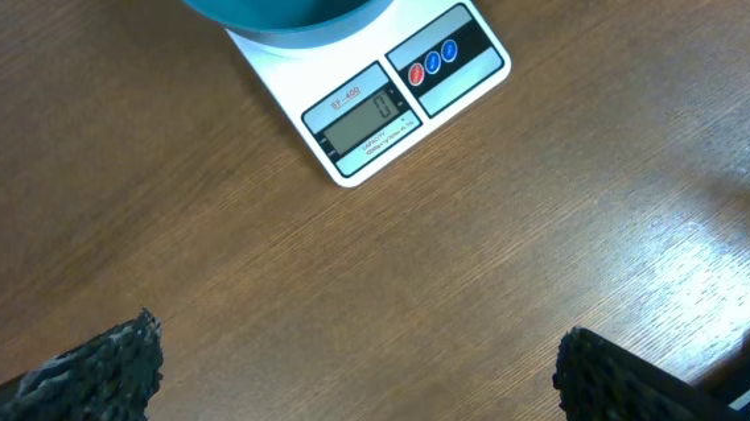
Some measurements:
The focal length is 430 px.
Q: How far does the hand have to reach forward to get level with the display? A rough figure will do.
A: around 226mm
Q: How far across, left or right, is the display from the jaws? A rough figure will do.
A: right by 6mm
